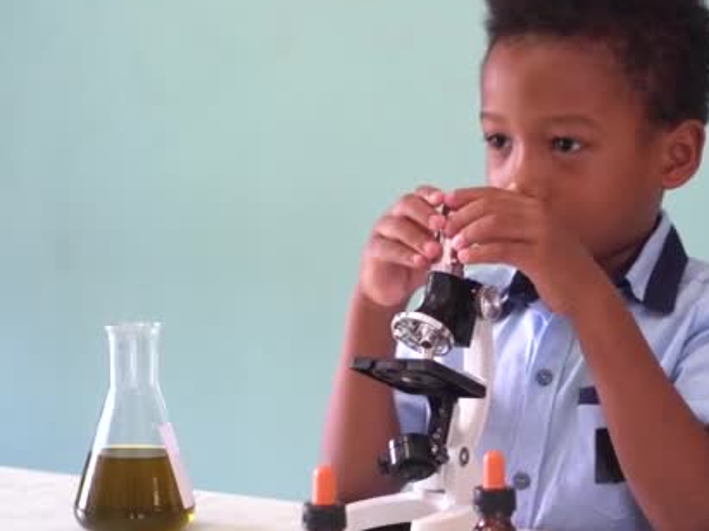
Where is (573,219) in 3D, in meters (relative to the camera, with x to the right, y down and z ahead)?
(0.22, -0.05, 1.30)

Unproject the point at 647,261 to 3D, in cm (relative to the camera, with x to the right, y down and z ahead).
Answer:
(31, 0, 134)

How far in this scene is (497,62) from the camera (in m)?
1.35

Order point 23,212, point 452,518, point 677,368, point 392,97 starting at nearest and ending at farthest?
point 452,518 → point 677,368 → point 392,97 → point 23,212

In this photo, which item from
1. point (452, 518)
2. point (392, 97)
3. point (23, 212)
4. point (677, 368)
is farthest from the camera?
point (23, 212)

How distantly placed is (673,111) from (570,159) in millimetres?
170

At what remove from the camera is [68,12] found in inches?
109

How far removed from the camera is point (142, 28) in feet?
8.78

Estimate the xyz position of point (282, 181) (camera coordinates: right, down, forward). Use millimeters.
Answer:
(-139, -161, 2512)

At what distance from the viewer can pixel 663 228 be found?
1377mm

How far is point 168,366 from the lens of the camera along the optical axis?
2653 millimetres

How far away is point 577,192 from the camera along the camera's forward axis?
4.22 ft

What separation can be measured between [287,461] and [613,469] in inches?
53.0

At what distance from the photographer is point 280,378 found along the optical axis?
252 cm

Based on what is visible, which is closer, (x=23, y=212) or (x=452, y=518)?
(x=452, y=518)

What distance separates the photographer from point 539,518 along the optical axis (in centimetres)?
129

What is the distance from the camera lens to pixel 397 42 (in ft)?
7.82

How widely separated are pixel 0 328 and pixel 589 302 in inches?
78.4

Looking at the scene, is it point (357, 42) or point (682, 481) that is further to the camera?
point (357, 42)

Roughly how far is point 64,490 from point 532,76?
0.62m

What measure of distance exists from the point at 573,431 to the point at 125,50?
66.1 inches

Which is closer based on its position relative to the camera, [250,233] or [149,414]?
[149,414]

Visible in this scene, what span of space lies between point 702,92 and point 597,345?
42 cm
